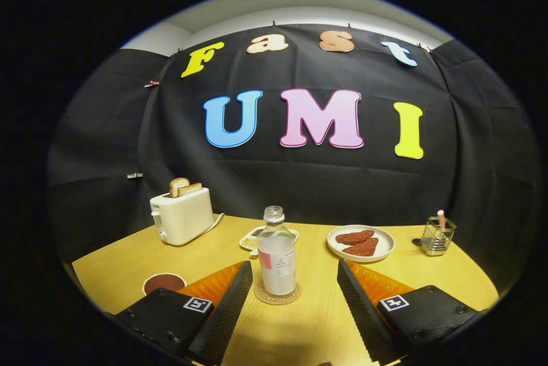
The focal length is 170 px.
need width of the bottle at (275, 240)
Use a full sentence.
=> Edge to edge, the bottle at (275, 240) spans 5.2 cm.
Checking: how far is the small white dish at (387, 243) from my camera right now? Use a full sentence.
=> The small white dish at (387, 243) appears at a camera distance of 43.2 cm.
